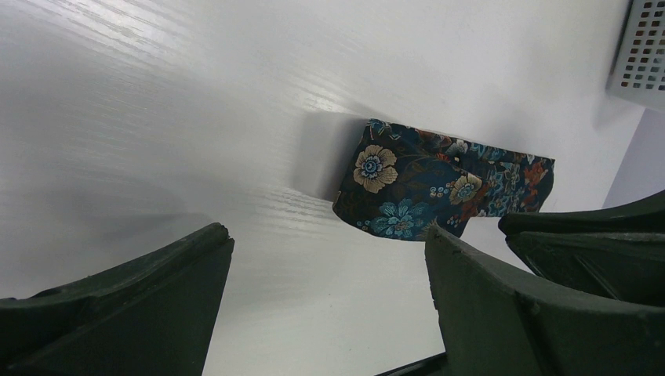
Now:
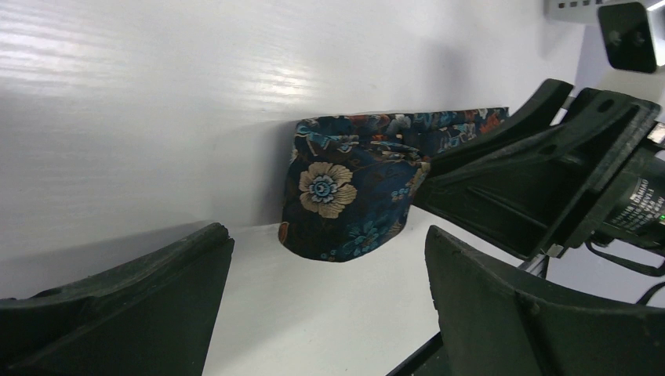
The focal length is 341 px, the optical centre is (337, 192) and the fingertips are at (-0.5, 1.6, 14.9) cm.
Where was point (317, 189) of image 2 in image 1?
[367, 166]
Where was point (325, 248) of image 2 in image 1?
[361, 217]
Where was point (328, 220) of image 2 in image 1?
[369, 193]
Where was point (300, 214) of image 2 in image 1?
[350, 185]
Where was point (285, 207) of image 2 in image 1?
[343, 181]
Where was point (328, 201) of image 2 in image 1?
[372, 177]
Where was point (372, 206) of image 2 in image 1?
[409, 193]
